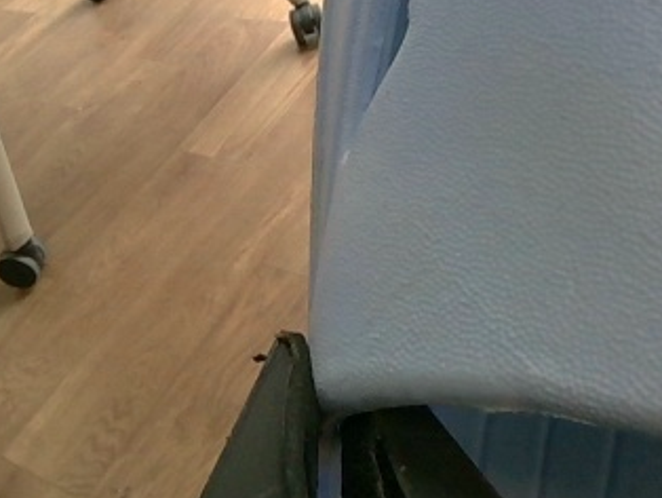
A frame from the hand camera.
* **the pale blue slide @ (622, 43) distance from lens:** 7.1 cm
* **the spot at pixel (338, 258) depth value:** 8.5 cm
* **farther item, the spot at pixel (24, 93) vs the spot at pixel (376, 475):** the spot at pixel (24, 93)
